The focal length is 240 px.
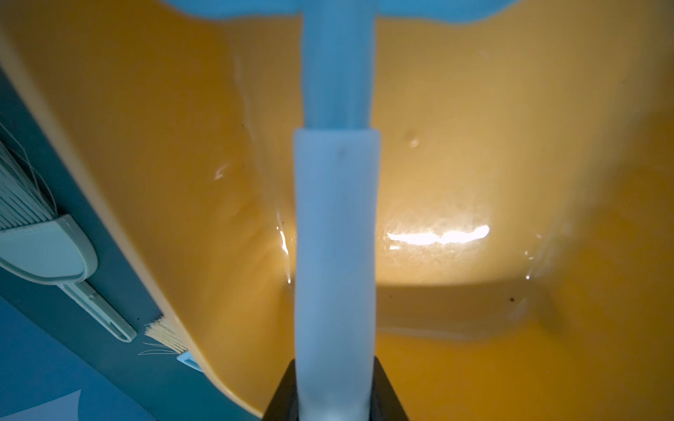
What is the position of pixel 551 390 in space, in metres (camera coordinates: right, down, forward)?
(0.096, 0.068, 0.103)

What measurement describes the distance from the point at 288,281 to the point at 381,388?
0.285ft

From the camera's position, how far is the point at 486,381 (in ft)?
0.406

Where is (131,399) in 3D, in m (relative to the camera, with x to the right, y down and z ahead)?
(-0.331, 0.269, 0.384)

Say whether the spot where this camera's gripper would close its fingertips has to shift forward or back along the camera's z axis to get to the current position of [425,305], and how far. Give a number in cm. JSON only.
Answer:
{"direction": "forward", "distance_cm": 4.7}

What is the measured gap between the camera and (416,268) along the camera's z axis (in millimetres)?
129

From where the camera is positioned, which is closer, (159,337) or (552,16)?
(552,16)

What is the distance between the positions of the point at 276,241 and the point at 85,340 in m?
0.341

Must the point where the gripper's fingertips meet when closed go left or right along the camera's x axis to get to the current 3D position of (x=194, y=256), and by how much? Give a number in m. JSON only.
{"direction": "left", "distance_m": 0.051}

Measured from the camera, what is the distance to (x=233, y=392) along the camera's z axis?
11.2cm

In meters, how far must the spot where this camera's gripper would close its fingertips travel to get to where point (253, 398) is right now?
0.058

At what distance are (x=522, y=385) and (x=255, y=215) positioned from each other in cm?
15.0

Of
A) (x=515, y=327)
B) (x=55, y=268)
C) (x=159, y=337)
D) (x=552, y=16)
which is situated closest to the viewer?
(x=552, y=16)

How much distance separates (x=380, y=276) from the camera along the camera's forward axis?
0.138 m

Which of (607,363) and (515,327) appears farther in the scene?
(515,327)

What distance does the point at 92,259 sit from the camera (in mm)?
184

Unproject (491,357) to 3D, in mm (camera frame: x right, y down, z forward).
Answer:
(87, 69, 129)

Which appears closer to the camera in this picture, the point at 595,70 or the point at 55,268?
the point at 595,70

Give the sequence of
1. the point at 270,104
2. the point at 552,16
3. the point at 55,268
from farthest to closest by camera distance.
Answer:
the point at 55,268 → the point at 270,104 → the point at 552,16

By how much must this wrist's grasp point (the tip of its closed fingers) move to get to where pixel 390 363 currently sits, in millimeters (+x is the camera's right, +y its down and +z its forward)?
(34, 29, 48)

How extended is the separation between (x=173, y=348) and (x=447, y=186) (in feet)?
0.994

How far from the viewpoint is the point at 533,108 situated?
81 mm

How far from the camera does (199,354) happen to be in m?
0.094

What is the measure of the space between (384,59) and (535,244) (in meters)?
0.099

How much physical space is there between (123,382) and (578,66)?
0.546 metres

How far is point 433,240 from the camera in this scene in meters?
0.118

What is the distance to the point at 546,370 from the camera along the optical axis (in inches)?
4.20
